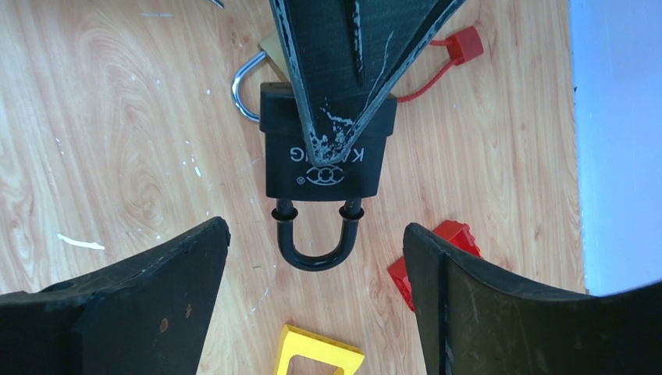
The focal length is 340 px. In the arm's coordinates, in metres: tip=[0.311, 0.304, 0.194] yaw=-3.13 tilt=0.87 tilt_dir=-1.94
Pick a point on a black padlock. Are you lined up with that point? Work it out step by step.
Black padlock: pixel (324, 186)
Spot straight below the gripper: (297, 217)
Offset right in the picture ≈ 0.004 m
Offset up in the picture ≈ 0.018 m
Picture right, in the arm's axes = (cos(yaw), sin(yaw)) = (cos(-3.13), sin(-3.13)) = (-1.000, -0.012)
Picture up, in the arm's axes = (-sin(yaw), cos(yaw)) = (0.012, -1.000)
Move = offset right × picture right + offset up × picture up = 0.004 × (-1.000, -0.012) + 0.018 × (0.012, -1.000) = (-0.004, -0.018) m
Target = tip + move = (0.311, 0.304) + (-0.004, -0.018) = (0.307, 0.286) m
Distance to move = √((-0.004)² + (-0.018)²) = 0.018 m
Lined up (within 0.02 m)? 0.018 < 0.02, so yes
